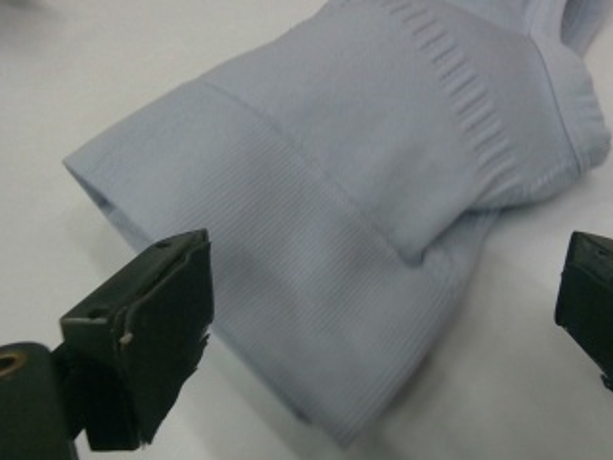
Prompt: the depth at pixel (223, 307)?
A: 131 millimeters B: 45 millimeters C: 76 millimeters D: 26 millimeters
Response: A

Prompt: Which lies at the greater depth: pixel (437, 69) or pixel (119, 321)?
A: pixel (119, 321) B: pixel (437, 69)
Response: B

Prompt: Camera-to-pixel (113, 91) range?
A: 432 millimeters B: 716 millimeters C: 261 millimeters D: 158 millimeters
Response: C

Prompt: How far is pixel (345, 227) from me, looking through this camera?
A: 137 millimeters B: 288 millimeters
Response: A

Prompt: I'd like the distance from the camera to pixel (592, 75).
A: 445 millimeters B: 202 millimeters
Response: B

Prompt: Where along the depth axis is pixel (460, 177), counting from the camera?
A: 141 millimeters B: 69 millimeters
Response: A

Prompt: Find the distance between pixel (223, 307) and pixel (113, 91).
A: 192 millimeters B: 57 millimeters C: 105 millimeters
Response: A

